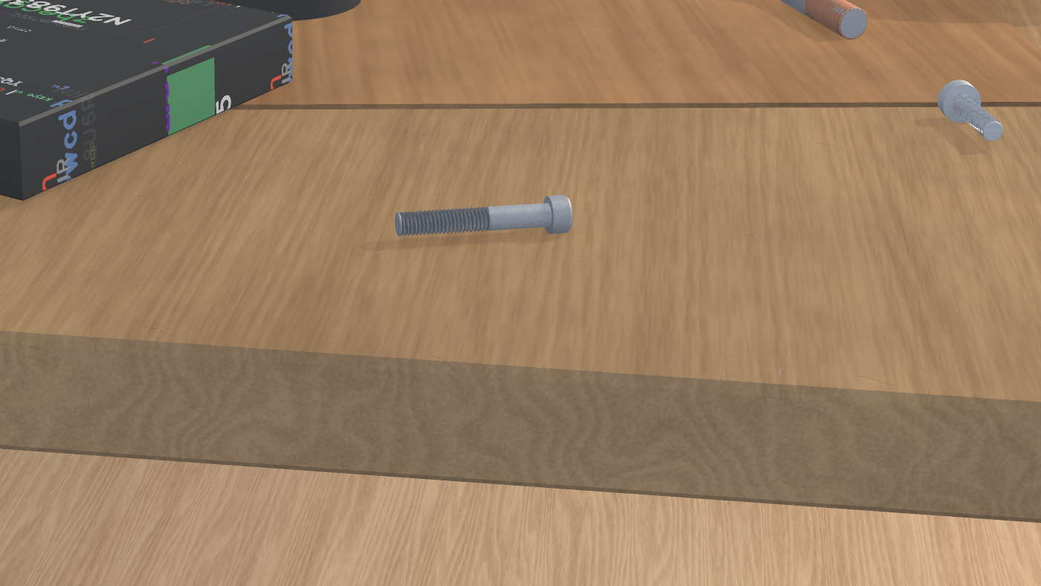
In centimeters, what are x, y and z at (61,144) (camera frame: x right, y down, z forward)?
(-11.4, -3.7, 53.9)

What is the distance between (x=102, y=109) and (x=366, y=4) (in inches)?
6.85

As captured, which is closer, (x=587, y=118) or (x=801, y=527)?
(x=587, y=118)

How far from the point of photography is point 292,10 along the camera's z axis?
0.69m

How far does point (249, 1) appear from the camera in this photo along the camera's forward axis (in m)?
0.68

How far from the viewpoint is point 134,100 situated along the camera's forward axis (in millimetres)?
562

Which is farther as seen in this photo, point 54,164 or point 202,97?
point 202,97

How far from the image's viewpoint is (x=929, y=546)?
6.981 ft

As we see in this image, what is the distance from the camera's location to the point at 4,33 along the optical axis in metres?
0.59

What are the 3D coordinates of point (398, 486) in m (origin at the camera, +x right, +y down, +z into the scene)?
(-0.124, 0.196, 2.197)

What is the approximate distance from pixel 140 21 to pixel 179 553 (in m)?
1.50

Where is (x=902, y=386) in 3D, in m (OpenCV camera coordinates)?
(0.081, 0.020, 0.458)

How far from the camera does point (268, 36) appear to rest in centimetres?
61.1

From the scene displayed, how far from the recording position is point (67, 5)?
2.031ft

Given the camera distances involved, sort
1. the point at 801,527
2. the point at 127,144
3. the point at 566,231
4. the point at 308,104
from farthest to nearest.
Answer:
the point at 801,527
the point at 308,104
the point at 127,144
the point at 566,231

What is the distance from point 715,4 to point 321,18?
134 millimetres

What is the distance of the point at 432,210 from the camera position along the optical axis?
0.52 m

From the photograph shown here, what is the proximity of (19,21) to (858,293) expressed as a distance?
25.0 cm

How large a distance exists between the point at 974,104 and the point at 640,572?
148.1 cm

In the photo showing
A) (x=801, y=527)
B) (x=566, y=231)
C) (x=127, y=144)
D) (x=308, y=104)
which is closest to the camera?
(x=566, y=231)

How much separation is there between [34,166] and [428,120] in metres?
0.12

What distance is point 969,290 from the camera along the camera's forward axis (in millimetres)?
508
